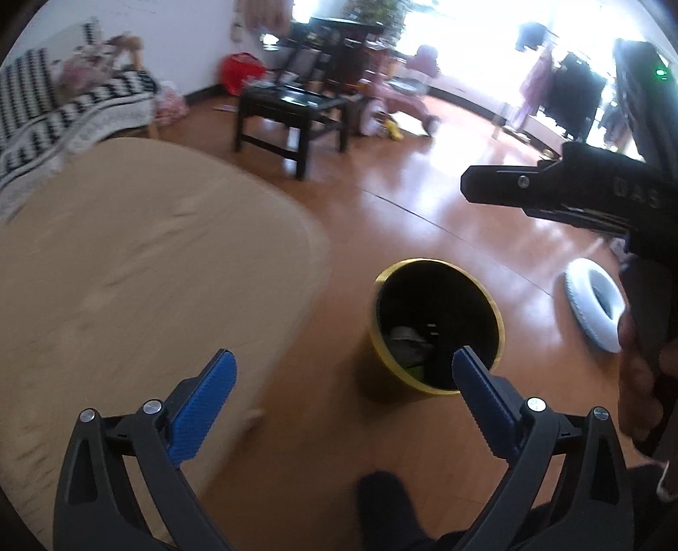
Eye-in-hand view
In this picture, how far from the camera is the spot at pixel (361,454)? I need it in centimetres. Number only.
47.5
depth of the spot at pixel (276,401)
I need it in centimetres. Number only.
52.0
Could you tell me how far apart the spot at pixel (157,340) and the spot at pixel (271,449) really are? I need it in centimetres. Number only.
44.7
Check: the spot at pixel (271,449) nearer than 89 cm to camera?
yes
From the camera's point of view, is the spot at pixel (157,340) or the spot at pixel (438,484) farther away?
spot at pixel (438,484)
nearer the camera? the spot at pixel (448,133) or the spot at pixel (288,459)
spot at pixel (288,459)
how far between the spot at pixel (276,401) and the spot at pixel (361,454)
I need it in centimetres. Number only.
21.6
